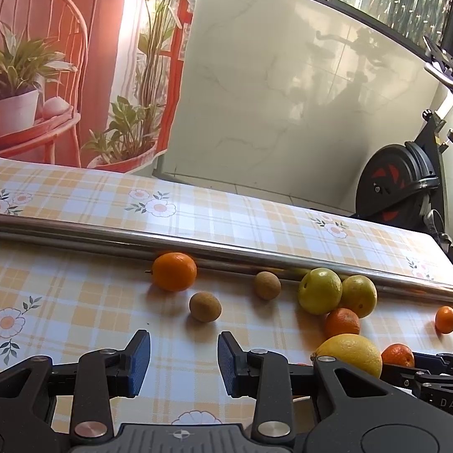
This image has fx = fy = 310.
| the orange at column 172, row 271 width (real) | 40 millimeters |
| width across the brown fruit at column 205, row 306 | 26 millimeters |
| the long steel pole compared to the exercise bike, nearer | the long steel pole |
